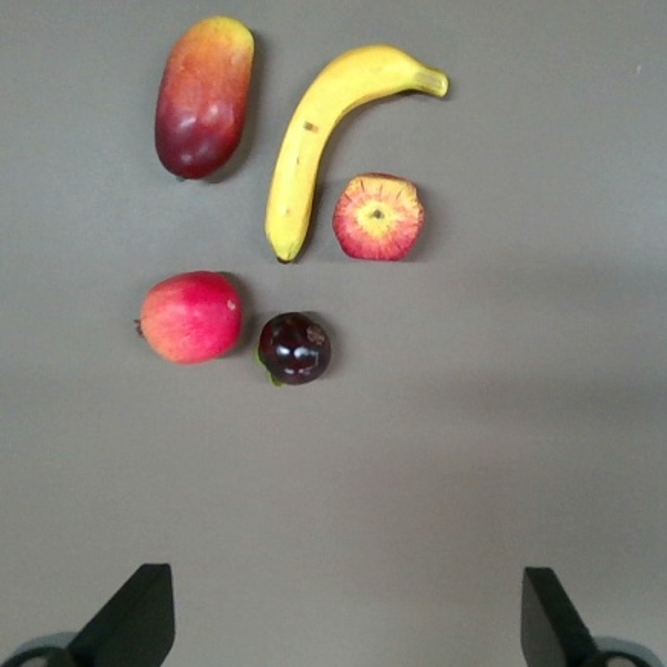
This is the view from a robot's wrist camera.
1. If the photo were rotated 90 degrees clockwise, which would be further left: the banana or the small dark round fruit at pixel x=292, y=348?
the small dark round fruit
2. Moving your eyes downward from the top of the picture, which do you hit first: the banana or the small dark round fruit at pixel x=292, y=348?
the banana
